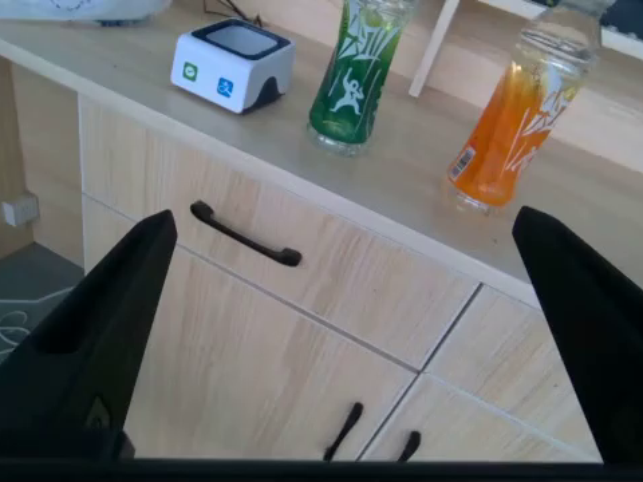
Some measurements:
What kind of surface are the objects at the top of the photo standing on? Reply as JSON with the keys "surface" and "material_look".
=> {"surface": "countertop above cabinets", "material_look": "light wood"}
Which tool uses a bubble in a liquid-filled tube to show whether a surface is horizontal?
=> A spirit level
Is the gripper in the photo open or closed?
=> The gripper is open, with its two fingers spread wide apart.
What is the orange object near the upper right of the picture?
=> A bottle with an orange wrapper
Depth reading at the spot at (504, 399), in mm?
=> approx. 433 mm
